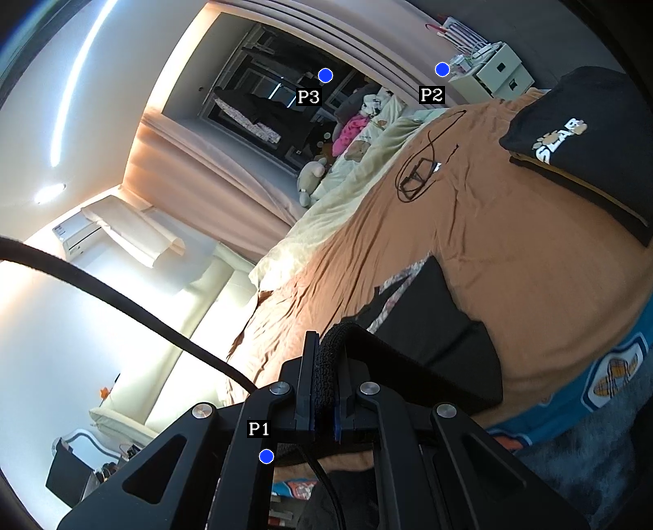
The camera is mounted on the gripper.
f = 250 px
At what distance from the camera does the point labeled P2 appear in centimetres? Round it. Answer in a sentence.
It's 110cm away.
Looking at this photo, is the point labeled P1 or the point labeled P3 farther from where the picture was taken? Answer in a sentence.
It's the point labeled P3.
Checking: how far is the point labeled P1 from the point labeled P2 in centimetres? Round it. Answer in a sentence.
They're about 185cm apart.
